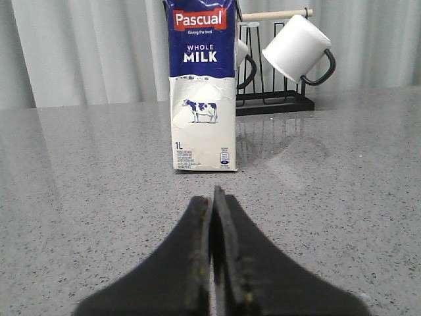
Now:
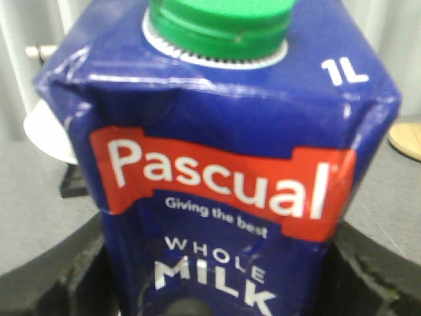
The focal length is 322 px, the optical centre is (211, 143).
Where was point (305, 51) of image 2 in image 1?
out of view
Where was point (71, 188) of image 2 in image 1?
hidden
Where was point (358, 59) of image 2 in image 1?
out of view
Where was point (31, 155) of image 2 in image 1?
[162, 106]
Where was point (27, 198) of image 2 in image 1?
hidden
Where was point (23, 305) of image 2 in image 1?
out of view
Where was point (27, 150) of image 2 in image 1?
[158, 104]
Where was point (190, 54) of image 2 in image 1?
out of view
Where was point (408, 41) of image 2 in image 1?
out of view
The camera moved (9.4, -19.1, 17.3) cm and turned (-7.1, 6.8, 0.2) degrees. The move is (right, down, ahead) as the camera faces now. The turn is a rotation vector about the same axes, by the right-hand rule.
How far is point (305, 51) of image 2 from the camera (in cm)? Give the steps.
In image 1: out of view, so can't triangulate
Estimated depth ~ 6.5 cm
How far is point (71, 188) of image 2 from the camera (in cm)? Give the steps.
In image 1: hidden, so can't triangulate
Estimated depth ~ 42.0 cm
